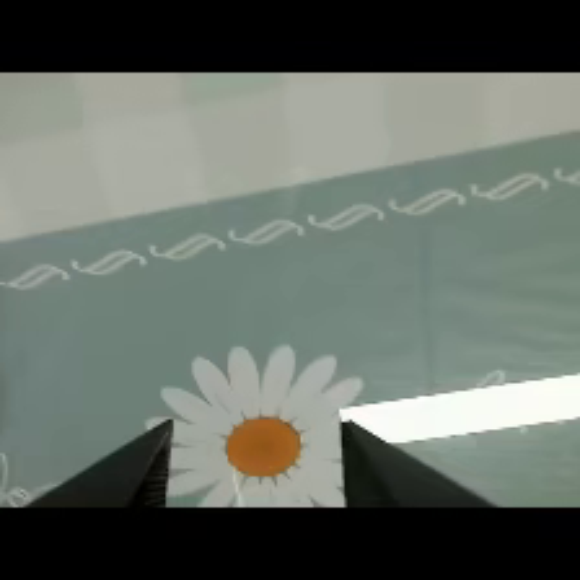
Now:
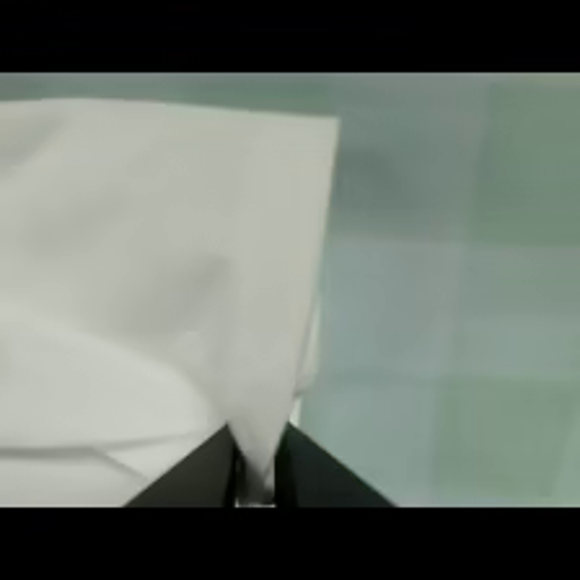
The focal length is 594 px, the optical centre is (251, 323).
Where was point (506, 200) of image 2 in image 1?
out of view
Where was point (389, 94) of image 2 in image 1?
out of view
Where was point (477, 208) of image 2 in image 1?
out of view
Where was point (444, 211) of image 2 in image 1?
out of view
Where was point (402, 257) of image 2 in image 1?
out of view
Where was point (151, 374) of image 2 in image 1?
out of view
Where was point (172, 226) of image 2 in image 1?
out of view
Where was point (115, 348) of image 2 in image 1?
out of view
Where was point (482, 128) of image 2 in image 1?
out of view
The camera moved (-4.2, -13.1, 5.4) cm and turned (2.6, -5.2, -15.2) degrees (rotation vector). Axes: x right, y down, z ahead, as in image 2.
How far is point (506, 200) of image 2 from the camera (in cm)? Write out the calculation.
Same point in image 1: out of view, so can't triangulate
Depth by eye: about 16.5 cm
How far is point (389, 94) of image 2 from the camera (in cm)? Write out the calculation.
Same point in image 1: out of view, so can't triangulate
Depth by eye: about 16.0 cm
